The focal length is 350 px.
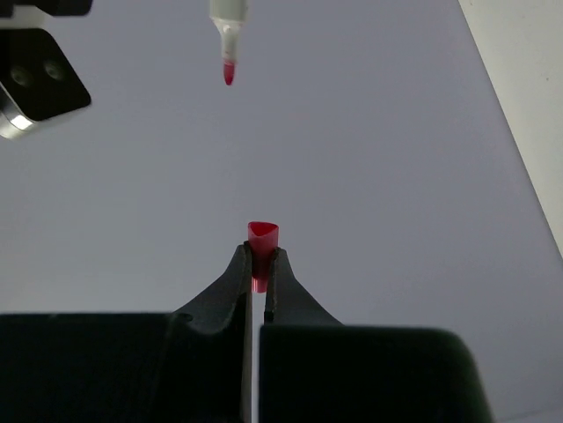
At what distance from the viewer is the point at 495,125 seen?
0.569m

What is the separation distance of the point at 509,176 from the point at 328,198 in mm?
306

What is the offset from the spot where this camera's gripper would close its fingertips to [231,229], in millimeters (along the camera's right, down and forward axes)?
(-73, 8, 412)

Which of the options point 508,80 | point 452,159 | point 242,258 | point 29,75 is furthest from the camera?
point 452,159

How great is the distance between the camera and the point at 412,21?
578 mm

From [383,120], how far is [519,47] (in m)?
0.212

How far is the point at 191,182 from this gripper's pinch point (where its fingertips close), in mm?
437

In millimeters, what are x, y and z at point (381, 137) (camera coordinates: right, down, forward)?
(179, -134, 609)

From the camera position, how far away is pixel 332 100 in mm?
620

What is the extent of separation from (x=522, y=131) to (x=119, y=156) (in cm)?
64.2

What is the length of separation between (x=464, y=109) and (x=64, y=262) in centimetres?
71.8

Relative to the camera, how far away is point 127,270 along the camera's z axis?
57.1cm

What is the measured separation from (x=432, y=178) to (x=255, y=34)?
414 mm

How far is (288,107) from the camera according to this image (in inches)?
25.11

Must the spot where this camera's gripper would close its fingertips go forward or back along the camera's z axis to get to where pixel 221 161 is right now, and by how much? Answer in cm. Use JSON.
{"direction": "forward", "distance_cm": 41.4}

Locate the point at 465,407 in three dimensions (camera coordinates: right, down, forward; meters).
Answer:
(0.017, 0.017, 0.030)

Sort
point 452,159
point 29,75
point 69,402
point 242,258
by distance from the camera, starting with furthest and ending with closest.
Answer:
point 452,159 → point 29,75 → point 242,258 → point 69,402

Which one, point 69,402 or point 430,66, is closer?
point 69,402

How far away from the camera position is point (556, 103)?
0.426 meters

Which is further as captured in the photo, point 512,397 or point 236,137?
point 512,397

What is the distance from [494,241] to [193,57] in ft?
1.950

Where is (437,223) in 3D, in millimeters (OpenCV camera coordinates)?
(278, 17, 605)

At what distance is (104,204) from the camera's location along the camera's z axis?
0.561m

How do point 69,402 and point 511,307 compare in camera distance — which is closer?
point 69,402

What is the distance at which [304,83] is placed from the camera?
0.627 meters

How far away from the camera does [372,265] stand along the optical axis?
0.637 meters

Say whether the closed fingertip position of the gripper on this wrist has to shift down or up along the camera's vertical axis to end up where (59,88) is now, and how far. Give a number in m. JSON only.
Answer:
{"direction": "up", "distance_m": 0.079}
